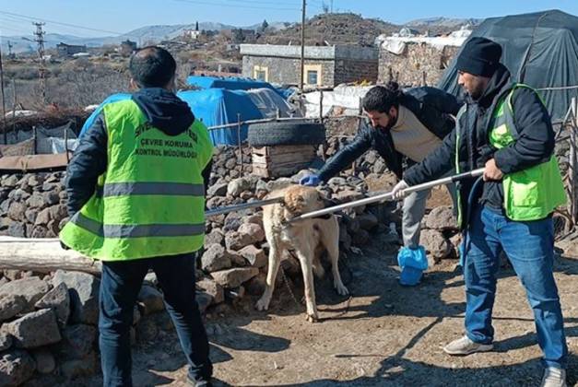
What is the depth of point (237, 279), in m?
5.33
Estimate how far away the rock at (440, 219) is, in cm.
675.0
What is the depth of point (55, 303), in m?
4.26
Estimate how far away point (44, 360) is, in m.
4.12
